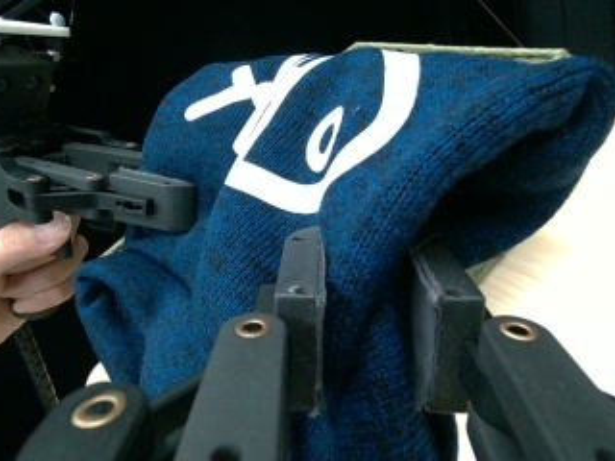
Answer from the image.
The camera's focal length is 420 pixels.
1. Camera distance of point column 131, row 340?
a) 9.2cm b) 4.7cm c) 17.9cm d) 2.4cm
c)
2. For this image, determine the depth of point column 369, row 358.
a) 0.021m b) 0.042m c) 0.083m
c)
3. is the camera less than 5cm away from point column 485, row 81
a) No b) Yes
a)
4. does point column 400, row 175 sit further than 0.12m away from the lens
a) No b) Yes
a)
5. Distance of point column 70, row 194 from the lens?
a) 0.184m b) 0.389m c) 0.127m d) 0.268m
a)
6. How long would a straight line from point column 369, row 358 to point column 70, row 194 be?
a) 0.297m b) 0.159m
b)
